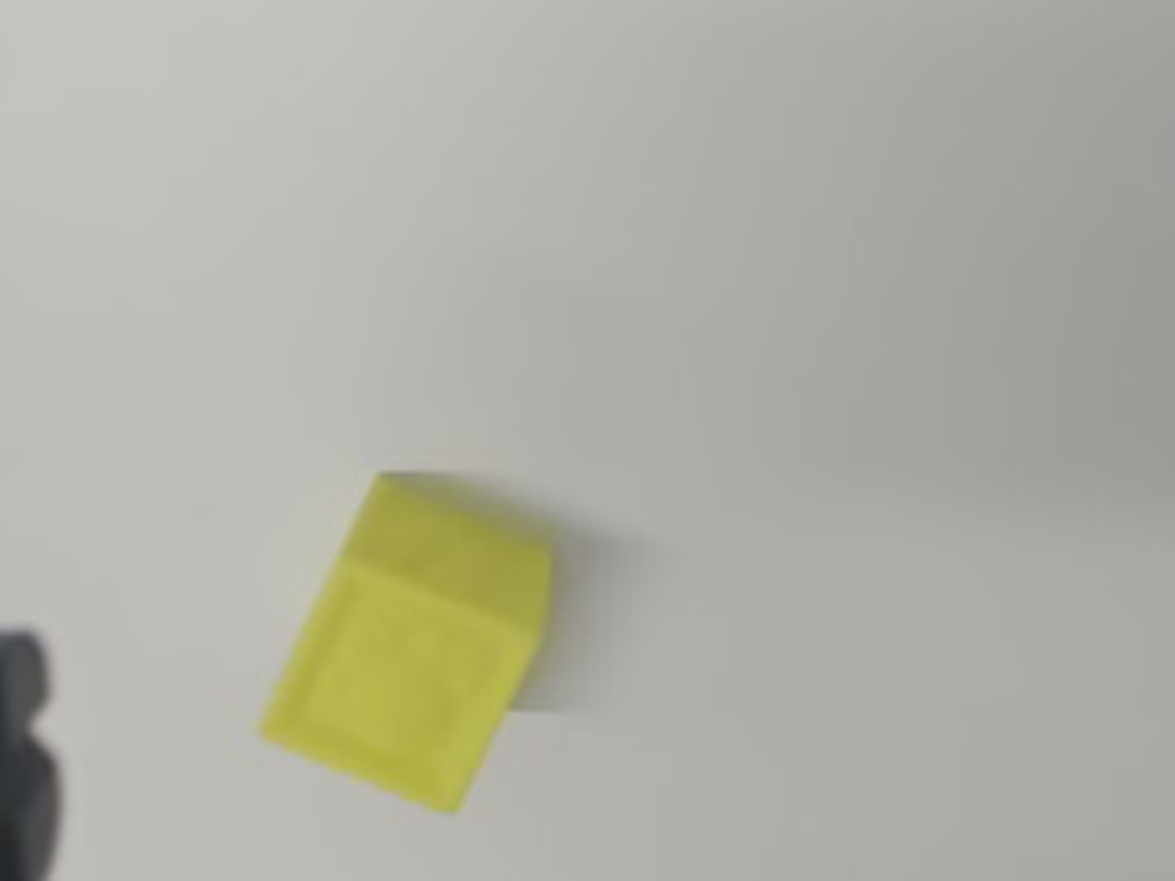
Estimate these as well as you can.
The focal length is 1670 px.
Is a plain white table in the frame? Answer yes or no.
yes
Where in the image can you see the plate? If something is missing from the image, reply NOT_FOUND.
NOT_FOUND
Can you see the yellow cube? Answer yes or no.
yes
